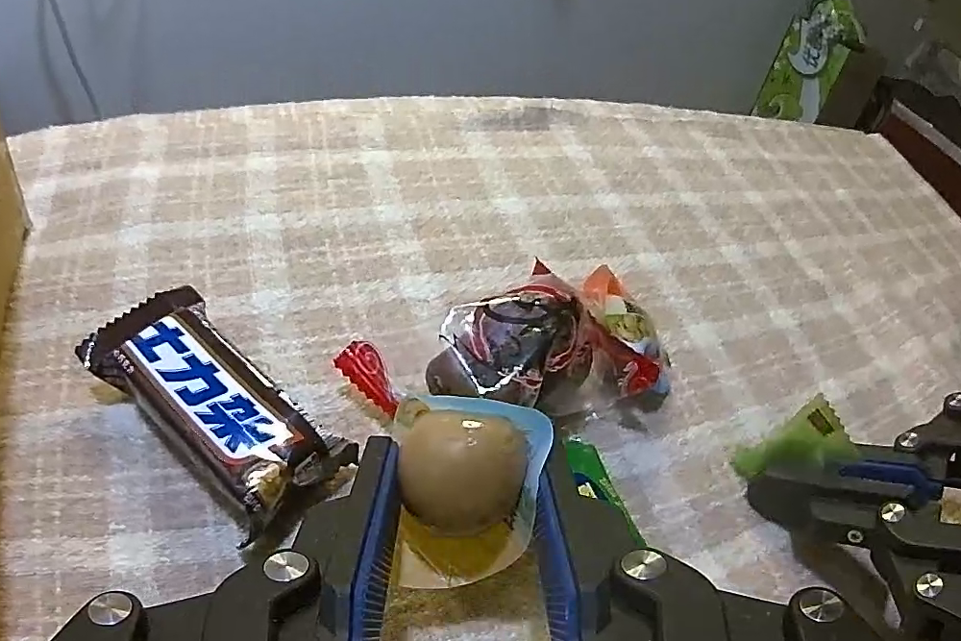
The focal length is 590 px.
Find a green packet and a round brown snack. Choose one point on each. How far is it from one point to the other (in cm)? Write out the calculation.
Green packet: pixel (584, 450), depth ~ 15.9 cm
Round brown snack: pixel (462, 462), depth ~ 10.5 cm
Gap across the image ~ 3.6 cm
Depth gap = 15.9 - 10.5 = 5.4 cm
Total distance = sqrt(gap across the image**2 + depth gap**2) = sqrt(3.6**2 + 5.4**2) = 6.5 cm
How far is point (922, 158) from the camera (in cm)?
70.6
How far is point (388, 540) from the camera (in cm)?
9.8
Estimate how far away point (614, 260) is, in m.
0.226
